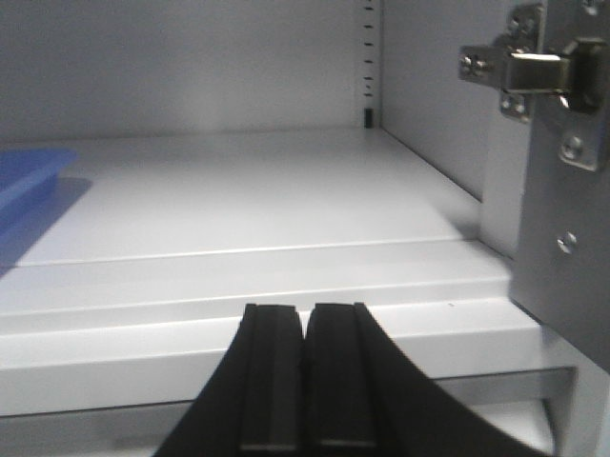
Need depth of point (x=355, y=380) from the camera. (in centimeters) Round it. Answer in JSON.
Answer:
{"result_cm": 8}
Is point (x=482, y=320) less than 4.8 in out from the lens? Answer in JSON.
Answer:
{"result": false}
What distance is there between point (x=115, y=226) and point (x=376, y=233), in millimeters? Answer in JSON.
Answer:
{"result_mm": 163}
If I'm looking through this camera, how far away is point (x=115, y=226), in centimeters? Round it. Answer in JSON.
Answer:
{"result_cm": 30}
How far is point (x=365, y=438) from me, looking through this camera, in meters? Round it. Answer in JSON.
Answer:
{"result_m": 0.07}
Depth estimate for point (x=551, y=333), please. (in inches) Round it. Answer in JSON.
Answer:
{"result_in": 8}
